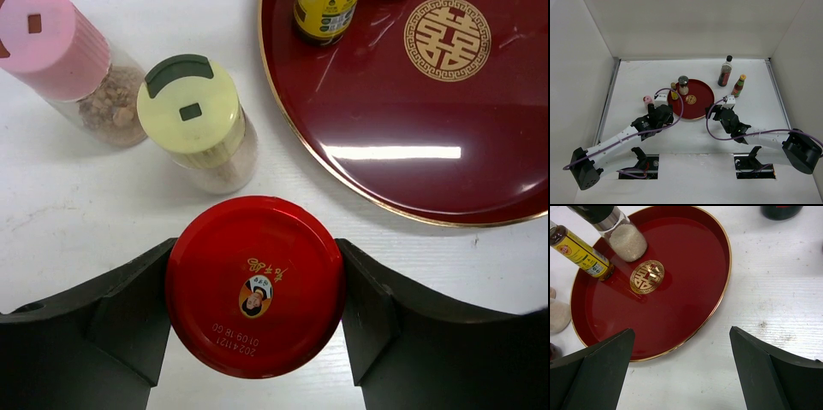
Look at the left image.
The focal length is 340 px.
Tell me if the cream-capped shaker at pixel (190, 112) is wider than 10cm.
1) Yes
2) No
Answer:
2) No
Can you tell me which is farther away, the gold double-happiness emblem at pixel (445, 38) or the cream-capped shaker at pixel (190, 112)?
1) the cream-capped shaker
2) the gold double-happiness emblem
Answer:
2) the gold double-happiness emblem
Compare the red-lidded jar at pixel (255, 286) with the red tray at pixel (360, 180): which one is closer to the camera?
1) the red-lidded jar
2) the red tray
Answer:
1) the red-lidded jar
